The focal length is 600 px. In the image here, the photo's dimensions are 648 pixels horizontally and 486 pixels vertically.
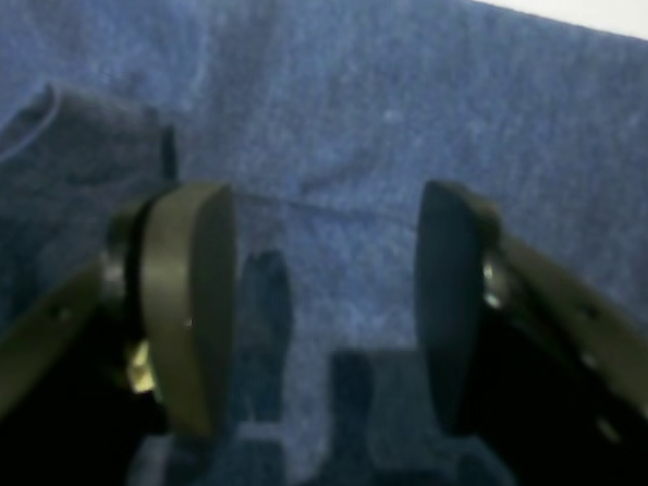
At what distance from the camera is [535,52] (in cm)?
14.3

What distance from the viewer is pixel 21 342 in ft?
0.24

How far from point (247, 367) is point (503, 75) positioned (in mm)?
99

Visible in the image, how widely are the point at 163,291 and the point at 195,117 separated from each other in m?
0.09

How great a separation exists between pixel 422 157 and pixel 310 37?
4.3 centimetres

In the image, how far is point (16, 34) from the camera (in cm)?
18.0

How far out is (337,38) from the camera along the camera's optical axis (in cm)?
15.6

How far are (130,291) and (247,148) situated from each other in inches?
3.22

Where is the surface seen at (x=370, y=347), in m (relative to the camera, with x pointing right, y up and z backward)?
(0.012, -0.027, -0.153)

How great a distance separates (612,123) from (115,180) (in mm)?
117

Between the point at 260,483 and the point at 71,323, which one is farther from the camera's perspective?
the point at 260,483

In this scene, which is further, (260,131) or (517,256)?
(260,131)

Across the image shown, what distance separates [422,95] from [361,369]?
0.07 metres

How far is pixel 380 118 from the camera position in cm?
15.5

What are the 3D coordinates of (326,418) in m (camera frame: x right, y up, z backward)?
(0.001, -0.045, -0.153)

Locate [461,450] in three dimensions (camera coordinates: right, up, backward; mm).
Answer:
(34, -52, -146)

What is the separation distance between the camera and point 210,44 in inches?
6.23

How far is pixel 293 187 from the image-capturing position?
15.7 cm

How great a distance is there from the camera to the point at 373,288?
15.3 cm

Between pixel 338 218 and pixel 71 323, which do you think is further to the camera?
pixel 338 218

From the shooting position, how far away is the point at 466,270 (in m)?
0.09
